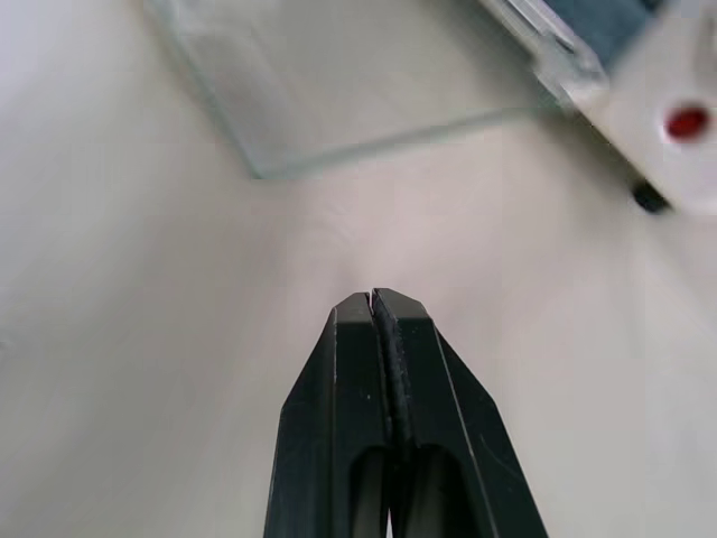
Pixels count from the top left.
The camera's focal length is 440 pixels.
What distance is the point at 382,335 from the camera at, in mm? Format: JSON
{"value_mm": 73}
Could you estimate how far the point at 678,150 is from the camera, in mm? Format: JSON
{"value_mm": 159}
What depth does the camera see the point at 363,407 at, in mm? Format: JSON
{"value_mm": 60}
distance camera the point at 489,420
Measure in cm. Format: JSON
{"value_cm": 6.0}
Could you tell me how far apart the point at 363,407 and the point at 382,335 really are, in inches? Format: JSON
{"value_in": 0.6}
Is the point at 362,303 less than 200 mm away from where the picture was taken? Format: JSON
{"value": true}
